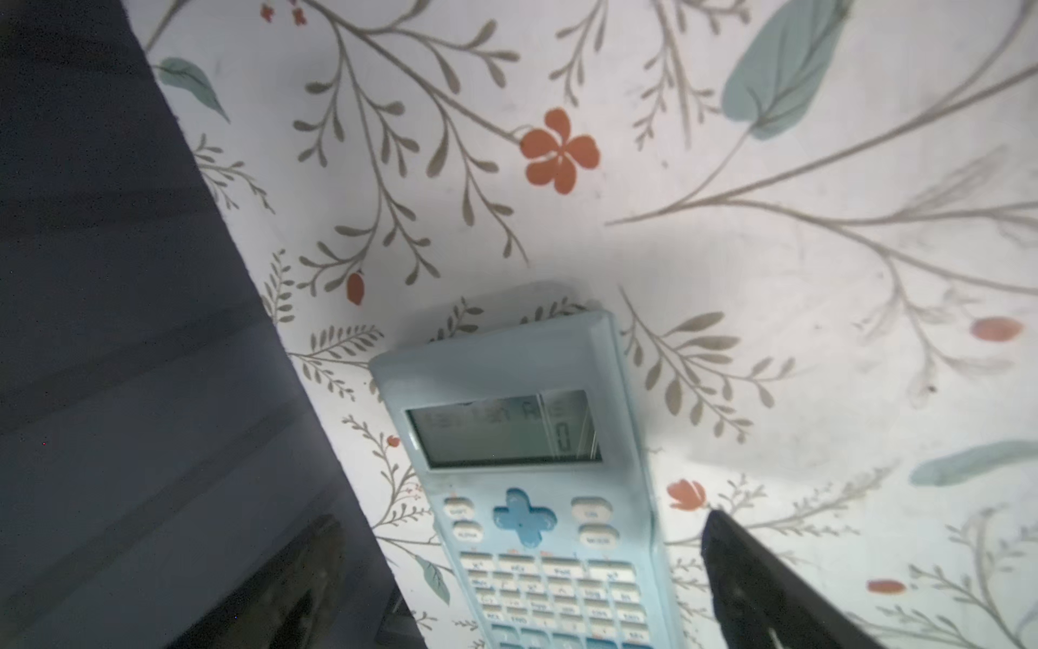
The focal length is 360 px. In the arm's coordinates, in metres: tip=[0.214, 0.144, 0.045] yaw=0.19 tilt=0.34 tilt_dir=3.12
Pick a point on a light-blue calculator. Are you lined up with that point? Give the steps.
Light-blue calculator: pixel (527, 477)
Where the gripper would land: (537, 476)
Gap right in the picture ≈ -0.002 m
Gap up in the picture ≈ -0.002 m
Picture right, in the arm's axes = (cos(yaw), sin(yaw)) = (cos(0.19), sin(0.19)) = (0.982, 0.189)
Picture up, in the arm's axes = (-sin(yaw), cos(yaw)) = (-0.189, 0.982)
Move = gap right × picture right + gap up × picture up = -0.002 × (0.982, 0.189) + (-0.002) × (-0.189, 0.982) = (-0.002, -0.002) m
New position = tip + move = (0.214, 0.144) + (-0.002, -0.002) = (0.212, 0.142) m
Length of the move = √((-0.002)² + (-0.002)²) = 0.003 m
Lined up (within 0.02 m)? 0.003 < 0.02, so yes
